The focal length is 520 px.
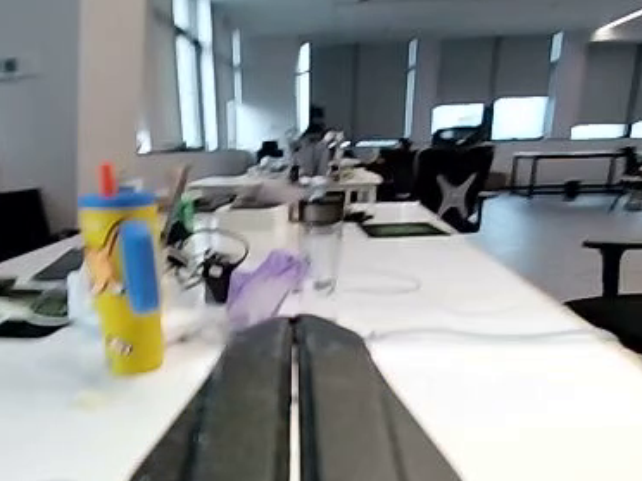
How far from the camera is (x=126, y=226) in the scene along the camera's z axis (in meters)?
0.54

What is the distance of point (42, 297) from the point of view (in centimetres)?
89.1

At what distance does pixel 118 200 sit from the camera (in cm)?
55.6

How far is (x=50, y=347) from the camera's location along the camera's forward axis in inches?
26.55

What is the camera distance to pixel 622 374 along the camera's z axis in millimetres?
589

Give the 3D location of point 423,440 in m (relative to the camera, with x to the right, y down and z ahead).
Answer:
(0.013, 0.025, 0.064)

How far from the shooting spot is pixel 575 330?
0.73 metres

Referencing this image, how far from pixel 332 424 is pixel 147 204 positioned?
1.795 ft

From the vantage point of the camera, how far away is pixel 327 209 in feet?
2.37

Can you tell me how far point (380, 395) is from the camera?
0.07 meters

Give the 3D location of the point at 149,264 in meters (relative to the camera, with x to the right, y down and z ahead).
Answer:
(-0.182, 0.025, 0.544)

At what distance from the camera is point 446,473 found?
0.200 feet

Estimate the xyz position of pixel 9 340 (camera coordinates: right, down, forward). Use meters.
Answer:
(-0.440, 0.139, 0.696)
